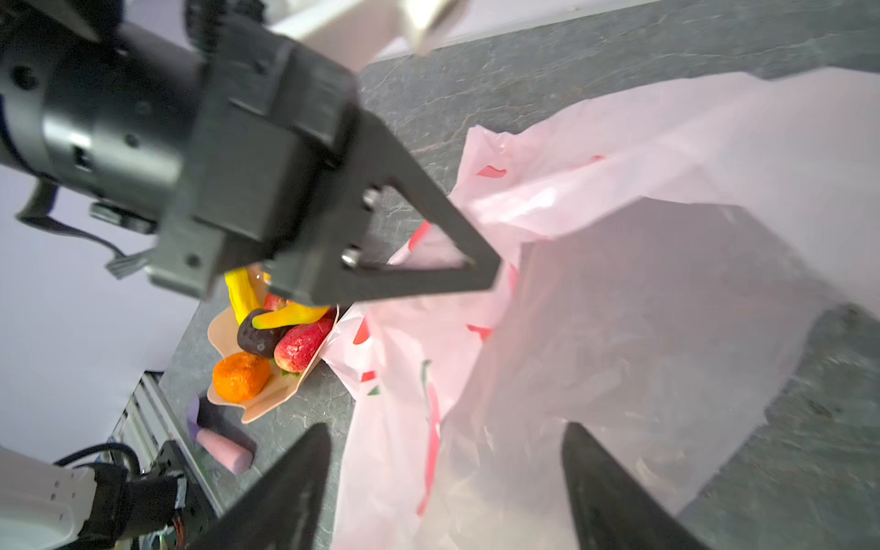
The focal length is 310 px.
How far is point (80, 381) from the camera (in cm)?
56.9
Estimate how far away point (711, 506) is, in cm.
19.2
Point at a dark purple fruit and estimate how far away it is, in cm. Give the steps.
Position in the image: (257, 335)
Opposite edges: (241, 323), (277, 344)
Size in the image = √((277 − 241)² + (344 − 323)²) = 42 px
True size ≈ 4.9 cm
Depth = focal length × true size / size in the image = 310 × 4.9 / 42 = 36.2 cm
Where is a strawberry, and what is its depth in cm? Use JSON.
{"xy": [302, 346], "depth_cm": 33.7}
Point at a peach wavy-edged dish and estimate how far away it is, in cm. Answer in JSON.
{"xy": [267, 405], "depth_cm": 35.1}
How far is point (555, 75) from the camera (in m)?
0.365
